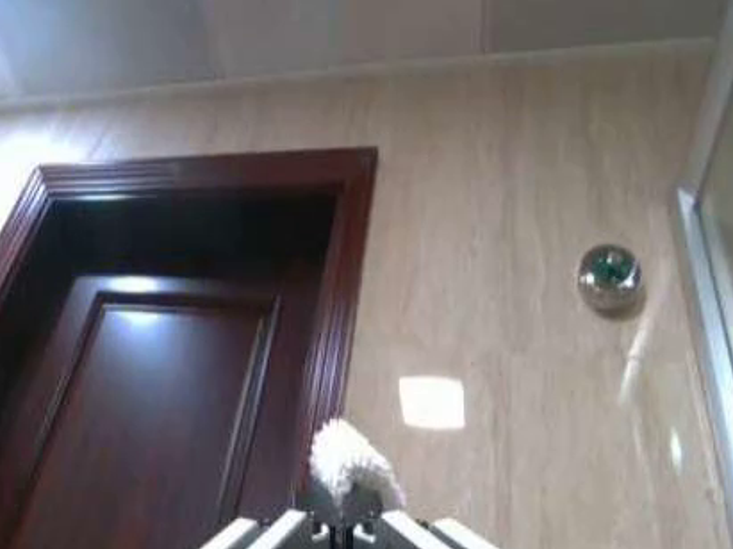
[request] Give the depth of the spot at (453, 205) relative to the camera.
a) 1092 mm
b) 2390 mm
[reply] a)
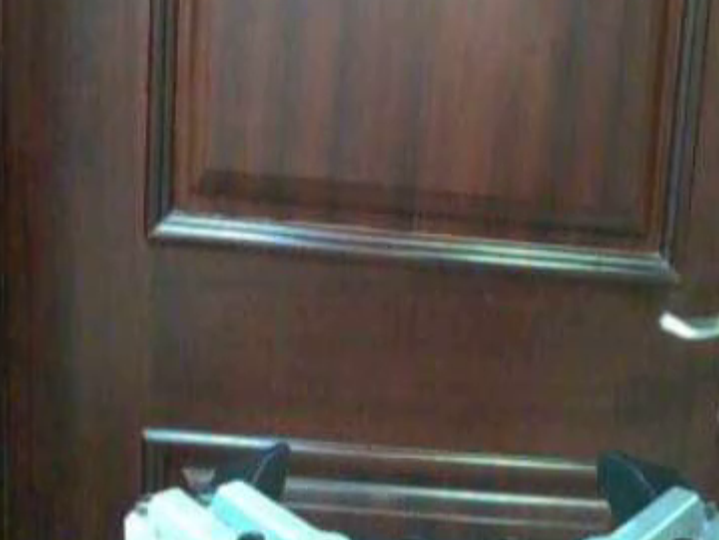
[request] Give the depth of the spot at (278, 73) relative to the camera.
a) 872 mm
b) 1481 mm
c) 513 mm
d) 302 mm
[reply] c)
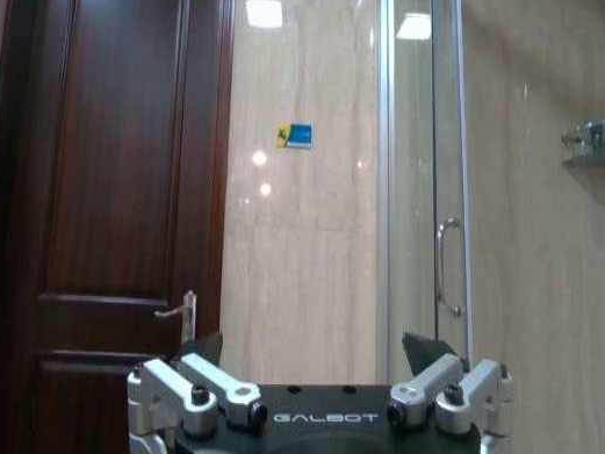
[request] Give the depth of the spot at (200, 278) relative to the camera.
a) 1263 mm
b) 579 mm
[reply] a)
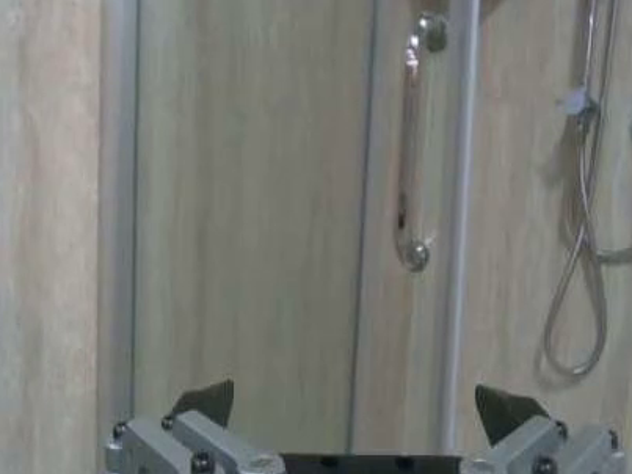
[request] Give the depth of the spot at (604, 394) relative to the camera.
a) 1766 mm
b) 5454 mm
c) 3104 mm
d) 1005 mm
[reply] d)
